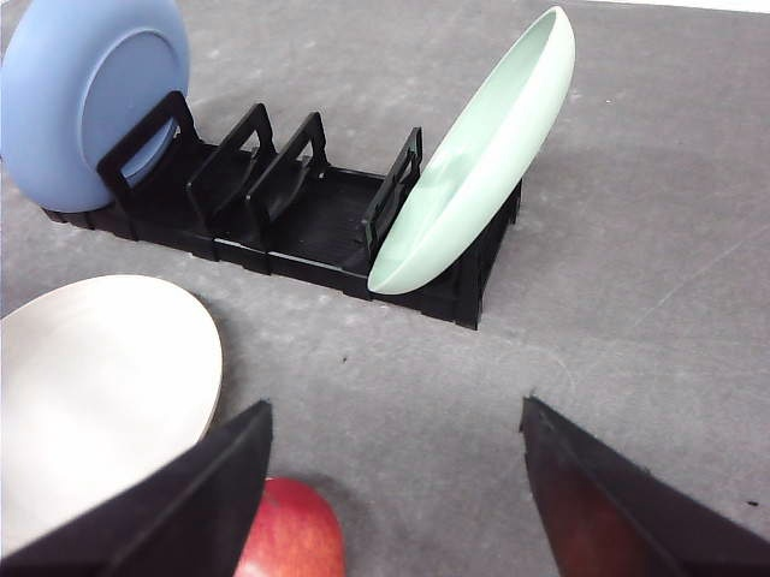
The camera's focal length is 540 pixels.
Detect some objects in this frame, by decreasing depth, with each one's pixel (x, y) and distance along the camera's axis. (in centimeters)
- black dish rack: [243, 201], 45.9 cm
- white plate: [107, 380], 38.3 cm
- light green plate: [495, 140], 25.3 cm
- red apple: [294, 531], 24.4 cm

